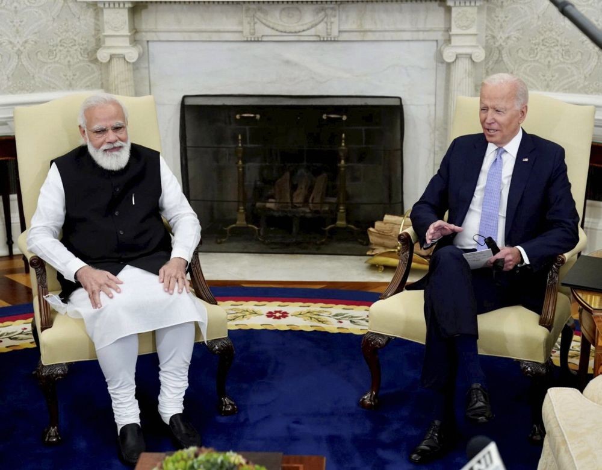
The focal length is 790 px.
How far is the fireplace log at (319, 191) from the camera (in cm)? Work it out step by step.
Edges: (325, 173), (313, 210)
Actual size ≈ 24.2 cm
Apparent size = √((325 − 313)² + (210 − 173)²) = 39 px
Depth = focal length × actual size ÷ apparent size = 790 × 24.2 ÷ 39 = 490.2 cm
